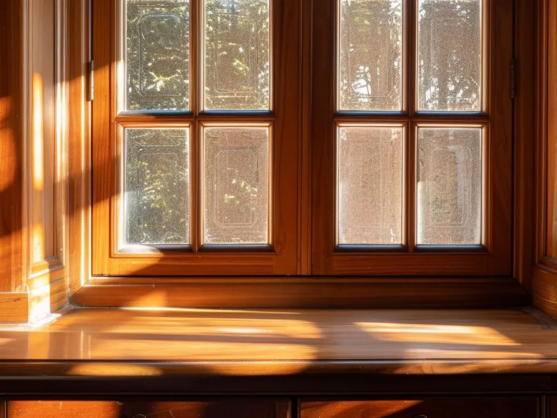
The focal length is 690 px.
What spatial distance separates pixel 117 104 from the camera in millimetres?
1857

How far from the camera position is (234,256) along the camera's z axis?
1.85m

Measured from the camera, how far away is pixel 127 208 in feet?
6.14

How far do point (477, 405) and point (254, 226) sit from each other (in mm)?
777

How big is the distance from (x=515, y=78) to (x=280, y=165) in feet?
2.17

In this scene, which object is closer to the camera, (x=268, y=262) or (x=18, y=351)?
(x=18, y=351)

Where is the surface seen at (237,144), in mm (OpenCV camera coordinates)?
(-109, -170, 1845)

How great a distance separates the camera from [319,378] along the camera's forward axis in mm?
1297

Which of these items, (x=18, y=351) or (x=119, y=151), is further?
(x=119, y=151)

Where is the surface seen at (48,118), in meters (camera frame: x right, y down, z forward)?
(-0.57, -0.22, 1.74)

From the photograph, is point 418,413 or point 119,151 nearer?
point 418,413

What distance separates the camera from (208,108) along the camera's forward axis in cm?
186

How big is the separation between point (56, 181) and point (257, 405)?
83 cm

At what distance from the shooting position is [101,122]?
1857mm

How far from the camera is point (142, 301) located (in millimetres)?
1847

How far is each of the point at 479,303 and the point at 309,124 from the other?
653mm

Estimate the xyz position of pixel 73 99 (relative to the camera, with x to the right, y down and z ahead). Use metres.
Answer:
(-0.54, -0.29, 1.84)

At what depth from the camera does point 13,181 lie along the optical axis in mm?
1598

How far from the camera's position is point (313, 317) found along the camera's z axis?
1.70 m

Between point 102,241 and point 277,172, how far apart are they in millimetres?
503

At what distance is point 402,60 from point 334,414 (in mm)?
969
